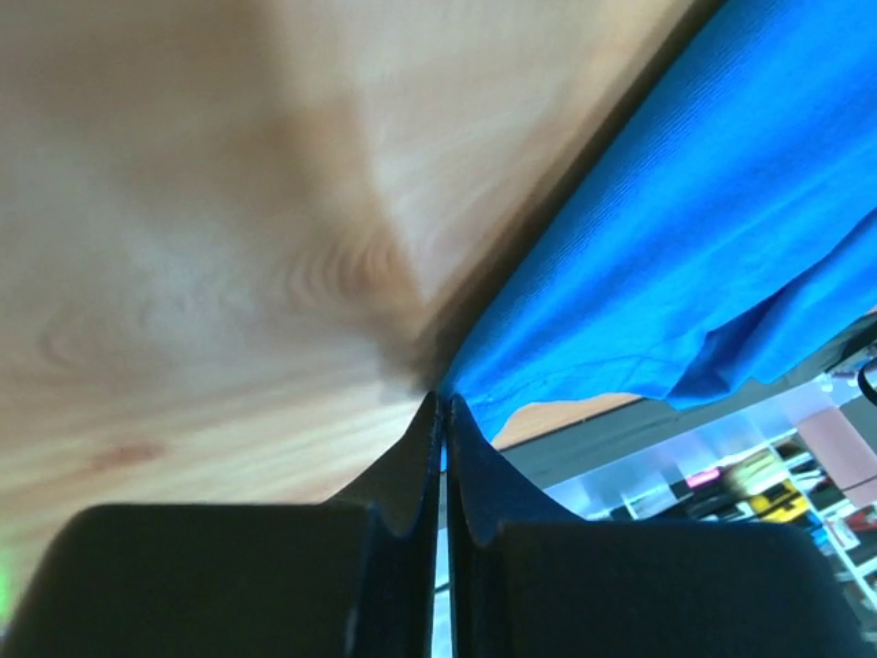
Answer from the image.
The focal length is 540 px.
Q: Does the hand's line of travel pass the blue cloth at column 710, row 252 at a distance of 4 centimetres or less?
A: No.
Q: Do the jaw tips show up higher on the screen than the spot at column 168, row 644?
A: Yes.
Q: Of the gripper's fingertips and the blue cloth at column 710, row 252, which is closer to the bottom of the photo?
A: The gripper's fingertips.
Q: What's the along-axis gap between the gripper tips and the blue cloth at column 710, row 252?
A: 0.8 inches.
